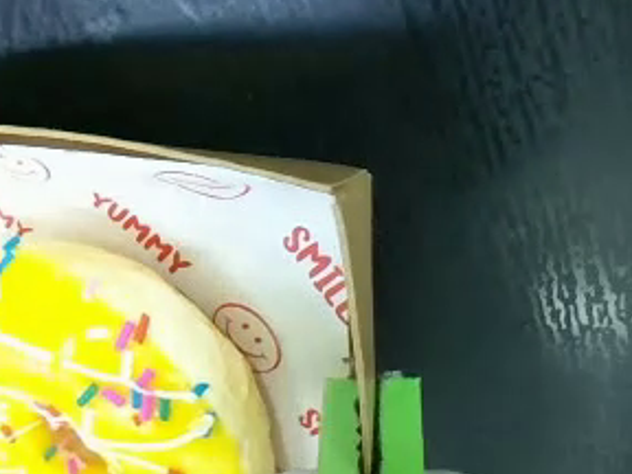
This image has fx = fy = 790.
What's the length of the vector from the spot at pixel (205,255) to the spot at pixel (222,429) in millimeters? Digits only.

37

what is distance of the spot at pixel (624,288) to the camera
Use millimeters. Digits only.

185

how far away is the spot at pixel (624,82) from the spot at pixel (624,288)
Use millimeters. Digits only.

54

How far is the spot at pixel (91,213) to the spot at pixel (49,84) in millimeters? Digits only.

42

